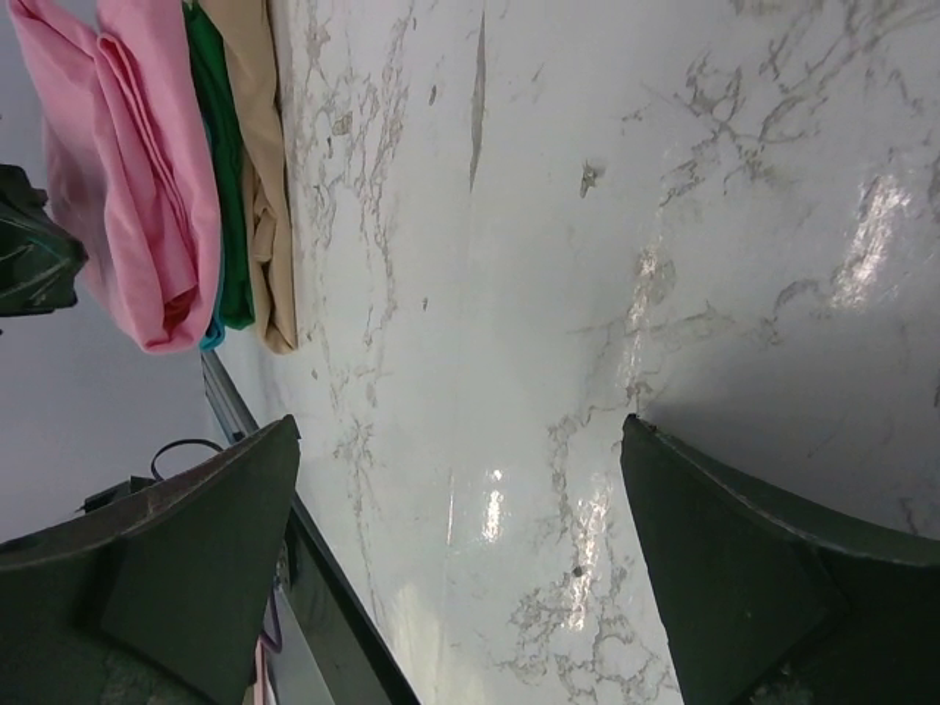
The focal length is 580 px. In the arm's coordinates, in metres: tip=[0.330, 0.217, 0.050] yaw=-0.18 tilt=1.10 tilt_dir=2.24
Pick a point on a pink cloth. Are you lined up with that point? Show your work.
Pink cloth: pixel (132, 182)
Where the gripper would land if lowered straight down: (574, 405)
Error right in the picture ≈ -0.281 m
Error up in the picture ≈ 0.076 m
Picture right, in the arm's axes = (cos(yaw), sin(yaw)) = (cos(-0.18), sin(-0.18)) = (0.984, -0.179)
Picture up, in the arm's axes = (-sin(yaw), cos(yaw)) = (0.179, 0.984)
Move = error right × picture right + error up × picture up = -0.281 × (0.984, -0.179) + 0.076 × (0.179, 0.984) = (-0.263, 0.125) m
Target = tip + move = (0.330, 0.217) + (-0.263, 0.125) = (0.067, 0.342) m
Length of the move = √((-0.263)² + 0.125²) = 0.291 m
Lined up (within 0.02 m)? 0.291 ≥ 0.02, so no
